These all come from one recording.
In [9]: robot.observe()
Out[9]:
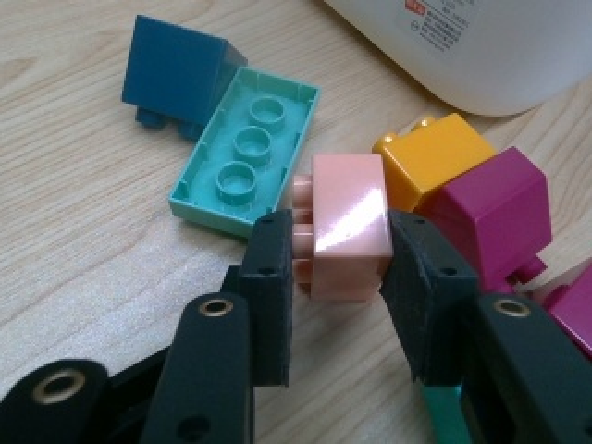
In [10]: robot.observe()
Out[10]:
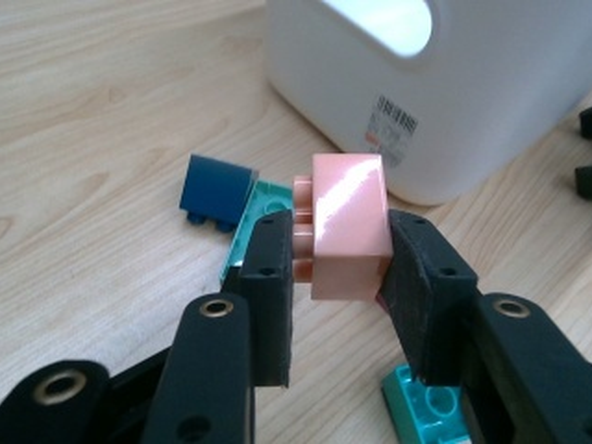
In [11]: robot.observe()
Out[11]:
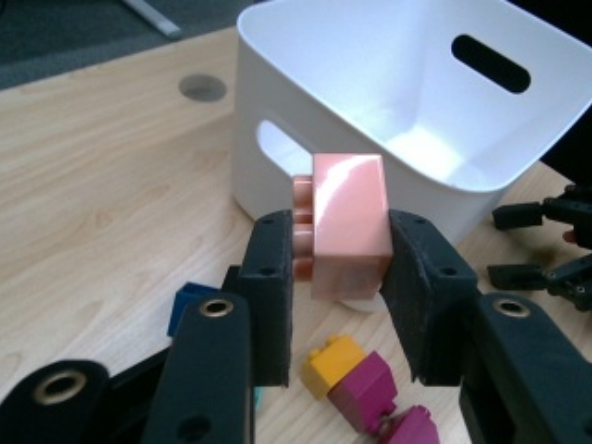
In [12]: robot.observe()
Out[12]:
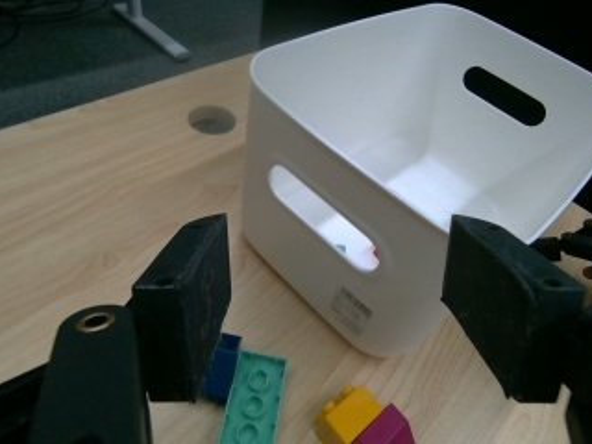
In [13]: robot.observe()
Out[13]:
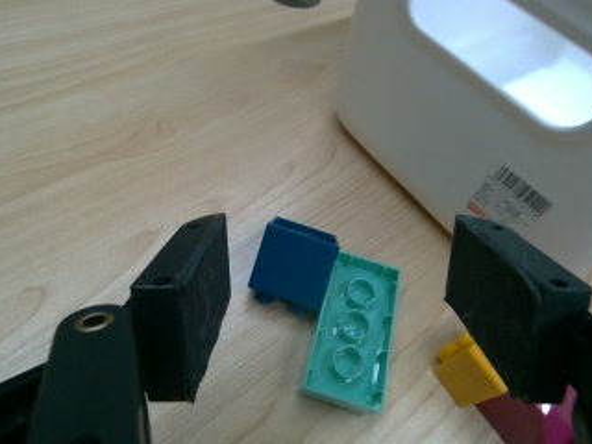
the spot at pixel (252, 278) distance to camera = 16.8 cm.
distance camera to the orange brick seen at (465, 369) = 15.6 cm.
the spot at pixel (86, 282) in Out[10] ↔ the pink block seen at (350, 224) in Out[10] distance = 14.6 cm.
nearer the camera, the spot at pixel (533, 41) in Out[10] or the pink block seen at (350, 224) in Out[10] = The pink block seen at (350, 224) in Out[10].
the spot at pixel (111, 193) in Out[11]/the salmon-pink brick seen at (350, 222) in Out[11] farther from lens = The spot at pixel (111, 193) in Out[11].
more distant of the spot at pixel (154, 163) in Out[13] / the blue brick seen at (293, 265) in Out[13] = The spot at pixel (154, 163) in Out[13].
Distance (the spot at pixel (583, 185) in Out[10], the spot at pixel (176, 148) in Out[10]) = 26.5 cm.
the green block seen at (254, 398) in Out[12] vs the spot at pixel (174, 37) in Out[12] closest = The green block seen at (254, 398) in Out[12].
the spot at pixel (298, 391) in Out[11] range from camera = 25.5 cm.
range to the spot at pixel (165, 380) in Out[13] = 7.4 cm.
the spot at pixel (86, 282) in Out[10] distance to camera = 18.9 cm.
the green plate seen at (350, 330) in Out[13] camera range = 17.1 cm.
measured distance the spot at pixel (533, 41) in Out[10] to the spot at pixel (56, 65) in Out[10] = 28.1 cm.
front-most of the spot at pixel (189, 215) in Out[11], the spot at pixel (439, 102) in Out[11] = The spot at pixel (189, 215) in Out[11].
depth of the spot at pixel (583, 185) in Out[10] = 26.3 cm.
